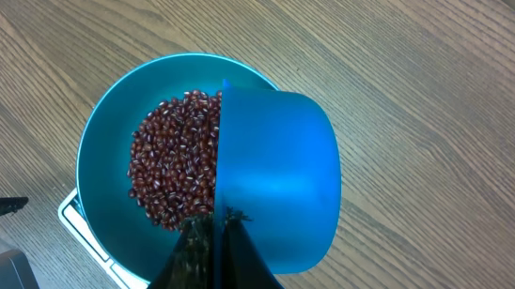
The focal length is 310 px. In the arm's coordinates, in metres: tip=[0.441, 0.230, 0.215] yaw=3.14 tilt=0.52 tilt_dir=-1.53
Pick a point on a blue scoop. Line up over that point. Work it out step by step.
Blue scoop: pixel (278, 163)
Spot straight below the gripper: (230, 172)
Gap right in the picture ≈ 0.018 m
Gap up in the picture ≈ 0.021 m
Picture right, in the arm's axes = (cos(yaw), sin(yaw)) = (cos(3.14), sin(3.14)) = (-1.000, 0.002)
Picture up, in the arm's axes = (-sin(yaw), cos(yaw)) = (-0.002, -1.000)
Move = gap right * picture right + gap up * picture up = 0.018 * (-1.000, 0.002) + 0.021 * (-0.002, -1.000) = (-0.018, -0.021) m
Goal = tip + move = (0.441, 0.230) + (-0.018, -0.021) = (0.423, 0.209) m
Distance to move = sqrt((-0.018)^2 + (-0.021)^2) = 0.028 m
Lined up before moving (within 0.02 m)? 0.028 >= 0.02, so no
